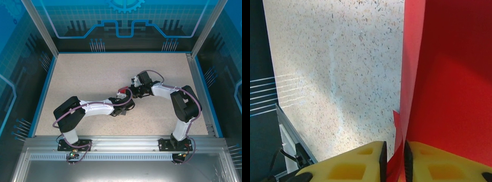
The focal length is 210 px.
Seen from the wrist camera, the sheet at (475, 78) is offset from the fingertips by 42 mm right.
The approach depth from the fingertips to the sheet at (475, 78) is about 27 mm.
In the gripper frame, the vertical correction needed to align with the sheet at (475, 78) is 23 mm up.
